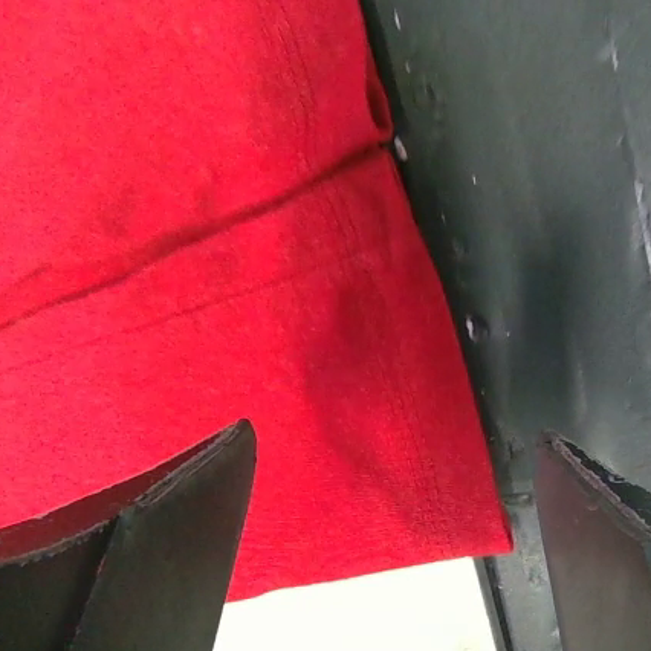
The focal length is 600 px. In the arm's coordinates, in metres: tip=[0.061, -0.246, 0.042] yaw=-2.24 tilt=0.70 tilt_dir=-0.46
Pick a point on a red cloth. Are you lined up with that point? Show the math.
Red cloth: at (179, 251)
Where the gripper would land if it went straight down: (413, 413)
Offset right in the picture ≈ -0.074 m
Offset up in the picture ≈ 0.046 m
Picture right, in the arm's axes = (cos(yaw), sin(yaw)) = (cos(-2.24), sin(-2.24)) = (-0.620, -0.784)
Picture up, in the arm's axes = (-sin(yaw), cos(yaw)) = (0.784, -0.620)
Move = offset right · picture right + offset up · picture up = -0.074 · (-0.620, -0.784) + 0.046 · (0.784, -0.620) = (0.082, 0.029) m
Target = tip + move = (0.061, -0.246) + (0.082, 0.029) = (0.143, -0.217) m
Length of the move = √(0.082² + 0.029²) = 0.087 m
Lined up (within 0.02 m)? 0.087 ≥ 0.02, so no
